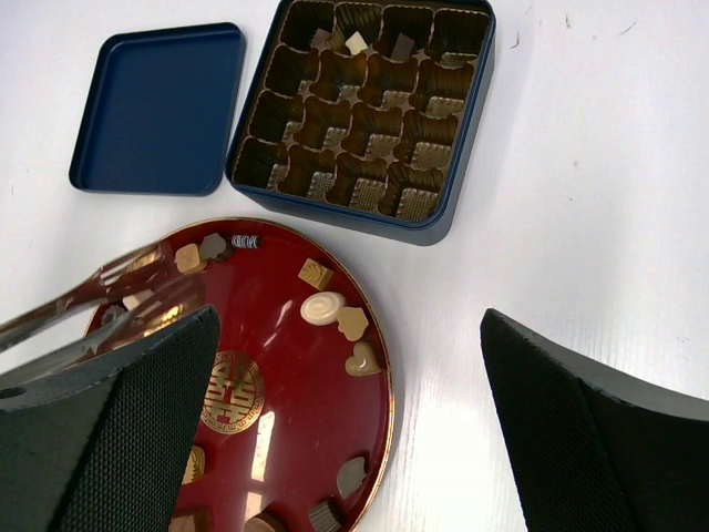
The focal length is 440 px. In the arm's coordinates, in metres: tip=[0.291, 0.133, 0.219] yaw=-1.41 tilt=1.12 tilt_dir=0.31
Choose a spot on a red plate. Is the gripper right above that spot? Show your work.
Red plate: at (324, 418)
Going straight down, the gripper lands at: (429, 345)
Gap right in the image ≈ -0.085 m
Gap up in the image ≈ -0.058 m
Image right, in the arm's axes = (cos(yaw), sin(yaw)) = (cos(-1.41), sin(-1.41)) = (0.160, -0.987)
Image up, in the arm's axes = (-sin(yaw), cos(yaw)) = (0.987, 0.160)
Move = gap right × image right + gap up × image up = -0.085 × (0.160, -0.987) + (-0.058) × (0.987, 0.160) = (-0.071, 0.075) m
New position = tip + move = (0.291, 0.133) + (-0.071, 0.075) = (0.220, 0.208) m
Length of the move = √((-0.071)² + 0.075²) = 0.103 m
Lined up (within 0.02 m)? 0.103 ≥ 0.02, so no
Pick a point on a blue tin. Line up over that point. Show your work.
Blue tin: at (362, 108)
Going straight down, the gripper lands at: (429, 345)
Gap right in the image ≈ -0.044 m
Gap up in the image ≈ 0.192 m
Image right, in the arm's axes = (cos(yaw), sin(yaw)) = (cos(-1.41), sin(-1.41)) = (0.160, -0.987)
Image up, in the arm's axes = (-sin(yaw), cos(yaw)) = (0.987, 0.160)
Move = gap right × image right + gap up × image up = -0.044 × (0.160, -0.987) + 0.192 × (0.987, 0.160) = (0.182, 0.074) m
New position = tip + move = (0.291, 0.133) + (0.182, 0.074) = (0.473, 0.207) m
Length of the move = √(0.182² + 0.074²) = 0.196 m
Lined up already (within 0.02 m)? 0.196 ≥ 0.02, so no
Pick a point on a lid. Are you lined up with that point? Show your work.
Lid: at (158, 113)
Going straight down, the gripper lands at: (429, 345)
Gap right in the image ≈ -0.279 m
Gap up in the image ≈ 0.246 m
Image right, in the arm's axes = (cos(yaw), sin(yaw)) = (cos(-1.41), sin(-1.41)) = (0.160, -0.987)
Image up, in the arm's axes = (-sin(yaw), cos(yaw)) = (0.987, 0.160)
Move = gap right × image right + gap up × image up = -0.279 × (0.160, -0.987) + 0.246 × (0.987, 0.160) = (0.198, 0.315) m
New position = tip + move = (0.291, 0.133) + (0.198, 0.315) = (0.489, 0.448) m
Length of the move = √(0.198² + 0.315²) = 0.372 m
Lined up (within 0.02 m)? 0.372 ≥ 0.02, so no
